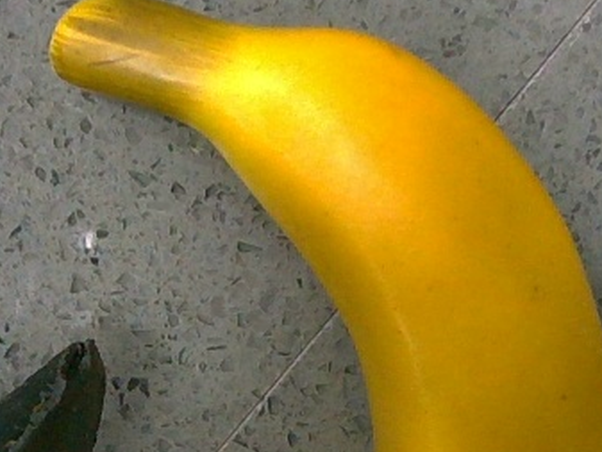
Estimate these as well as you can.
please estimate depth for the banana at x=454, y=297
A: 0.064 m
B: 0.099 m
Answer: B: 0.099 m
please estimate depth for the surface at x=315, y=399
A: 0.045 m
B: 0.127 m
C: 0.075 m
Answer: B: 0.127 m
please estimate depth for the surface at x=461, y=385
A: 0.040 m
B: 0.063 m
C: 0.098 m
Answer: C: 0.098 m
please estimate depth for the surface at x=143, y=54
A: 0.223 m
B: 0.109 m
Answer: B: 0.109 m
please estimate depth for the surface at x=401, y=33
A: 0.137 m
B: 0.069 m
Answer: A: 0.137 m
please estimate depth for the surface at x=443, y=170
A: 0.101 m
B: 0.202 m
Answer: A: 0.101 m
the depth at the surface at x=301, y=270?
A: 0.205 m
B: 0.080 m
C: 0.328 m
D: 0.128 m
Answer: D: 0.128 m
